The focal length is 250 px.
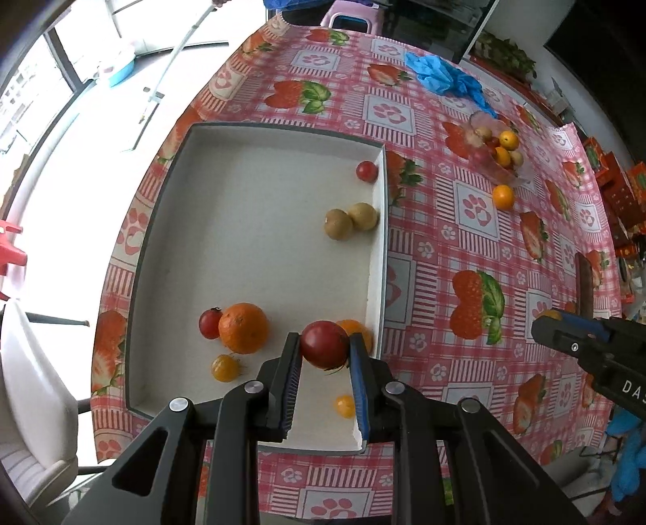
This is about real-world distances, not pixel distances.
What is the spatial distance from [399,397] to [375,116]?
34.0 cm

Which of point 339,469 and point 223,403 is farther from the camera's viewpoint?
point 339,469

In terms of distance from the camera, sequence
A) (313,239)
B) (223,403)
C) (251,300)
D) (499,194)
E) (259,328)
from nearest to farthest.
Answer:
(223,403) → (259,328) → (251,300) → (313,239) → (499,194)

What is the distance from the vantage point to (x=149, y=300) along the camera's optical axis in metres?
0.192

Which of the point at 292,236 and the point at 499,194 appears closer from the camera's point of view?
the point at 292,236

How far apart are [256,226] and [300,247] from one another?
47mm

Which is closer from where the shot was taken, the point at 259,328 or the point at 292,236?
the point at 259,328

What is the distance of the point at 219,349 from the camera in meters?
0.201

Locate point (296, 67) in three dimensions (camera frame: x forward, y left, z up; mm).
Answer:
(302, 48, 343)

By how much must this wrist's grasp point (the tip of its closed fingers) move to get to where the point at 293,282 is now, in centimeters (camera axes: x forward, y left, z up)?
(9.2, 2.9, 2.8)

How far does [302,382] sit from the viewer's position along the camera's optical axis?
0.205 meters

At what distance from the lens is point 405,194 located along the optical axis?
0.866ft

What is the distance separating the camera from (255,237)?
0.745 feet

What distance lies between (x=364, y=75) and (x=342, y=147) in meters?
0.212

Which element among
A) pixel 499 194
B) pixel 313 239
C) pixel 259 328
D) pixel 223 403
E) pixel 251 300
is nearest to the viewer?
pixel 223 403

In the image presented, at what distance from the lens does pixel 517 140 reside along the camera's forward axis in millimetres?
255

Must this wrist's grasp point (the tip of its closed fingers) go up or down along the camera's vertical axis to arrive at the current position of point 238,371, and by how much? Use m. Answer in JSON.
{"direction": "down", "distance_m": 0.047}

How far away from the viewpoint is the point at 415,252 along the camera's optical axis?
0.249 meters

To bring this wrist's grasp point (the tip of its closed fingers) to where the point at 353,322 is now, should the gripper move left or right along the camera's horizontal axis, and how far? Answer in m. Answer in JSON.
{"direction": "right", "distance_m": 0.023}

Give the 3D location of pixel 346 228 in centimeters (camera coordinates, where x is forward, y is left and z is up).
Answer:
(21.9, -1.8, 4.2)

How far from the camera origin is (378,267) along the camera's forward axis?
0.216 meters

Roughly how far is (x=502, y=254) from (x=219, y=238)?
0.336m

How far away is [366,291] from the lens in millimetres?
231

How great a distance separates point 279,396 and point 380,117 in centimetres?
34.9

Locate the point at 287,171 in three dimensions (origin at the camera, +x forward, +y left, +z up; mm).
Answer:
(247, 40, 112)

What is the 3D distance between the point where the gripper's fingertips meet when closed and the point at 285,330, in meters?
0.090

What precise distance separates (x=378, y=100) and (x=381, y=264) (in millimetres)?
268
